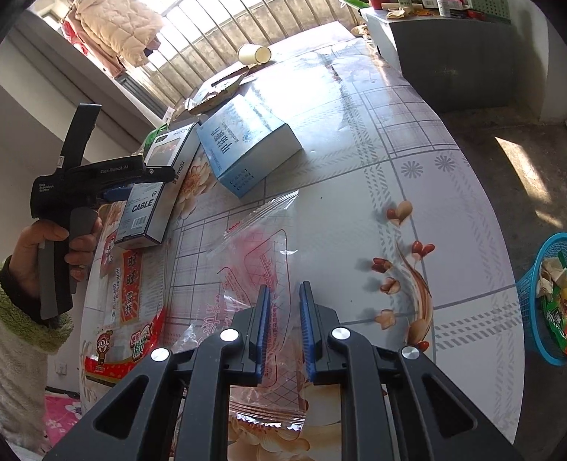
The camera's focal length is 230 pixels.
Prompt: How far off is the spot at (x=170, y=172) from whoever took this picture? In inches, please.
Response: 9.1

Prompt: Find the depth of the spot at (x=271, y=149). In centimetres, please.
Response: 17.2

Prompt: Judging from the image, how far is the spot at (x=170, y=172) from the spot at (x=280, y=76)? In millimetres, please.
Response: 217

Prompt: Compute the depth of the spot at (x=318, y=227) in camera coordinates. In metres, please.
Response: 0.142

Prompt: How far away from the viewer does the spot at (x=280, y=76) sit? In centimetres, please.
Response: 28.9

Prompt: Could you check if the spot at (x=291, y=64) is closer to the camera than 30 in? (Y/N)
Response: Y

